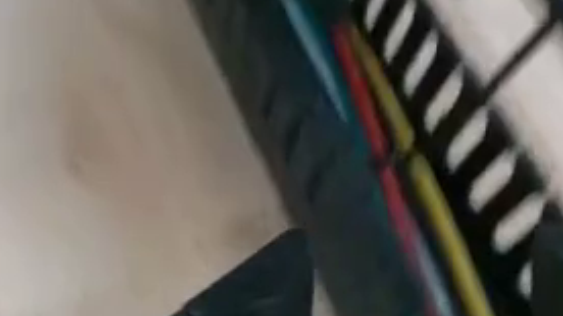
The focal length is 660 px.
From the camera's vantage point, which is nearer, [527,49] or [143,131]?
[143,131]

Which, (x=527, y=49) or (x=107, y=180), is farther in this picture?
(x=527, y=49)

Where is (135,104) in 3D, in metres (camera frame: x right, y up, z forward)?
(-0.043, 0.016, 0.205)

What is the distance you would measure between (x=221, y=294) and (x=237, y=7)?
0.388 feet

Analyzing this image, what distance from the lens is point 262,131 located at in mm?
195

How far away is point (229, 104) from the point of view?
211mm

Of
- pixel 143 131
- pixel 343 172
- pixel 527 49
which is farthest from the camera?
pixel 527 49

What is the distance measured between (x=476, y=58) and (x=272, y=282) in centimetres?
18.8

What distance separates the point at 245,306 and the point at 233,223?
115 millimetres

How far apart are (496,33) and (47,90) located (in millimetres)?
166

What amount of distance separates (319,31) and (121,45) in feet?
0.26

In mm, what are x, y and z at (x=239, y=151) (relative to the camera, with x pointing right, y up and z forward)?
(-12, 2, 203)

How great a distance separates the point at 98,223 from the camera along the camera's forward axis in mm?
184

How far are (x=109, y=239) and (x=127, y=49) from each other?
0.212ft

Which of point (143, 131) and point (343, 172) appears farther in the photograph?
point (143, 131)

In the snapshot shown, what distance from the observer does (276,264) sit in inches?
3.49

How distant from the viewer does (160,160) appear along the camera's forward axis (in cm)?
19.7

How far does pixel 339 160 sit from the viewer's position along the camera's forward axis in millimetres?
164

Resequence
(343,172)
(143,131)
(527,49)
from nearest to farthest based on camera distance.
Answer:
1. (343,172)
2. (143,131)
3. (527,49)

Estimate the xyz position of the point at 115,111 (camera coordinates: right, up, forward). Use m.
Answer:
(-0.048, 0.014, 0.203)

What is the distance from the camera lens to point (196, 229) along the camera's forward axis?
188mm

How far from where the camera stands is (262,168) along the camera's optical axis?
0.660 ft

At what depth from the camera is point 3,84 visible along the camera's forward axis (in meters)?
0.20
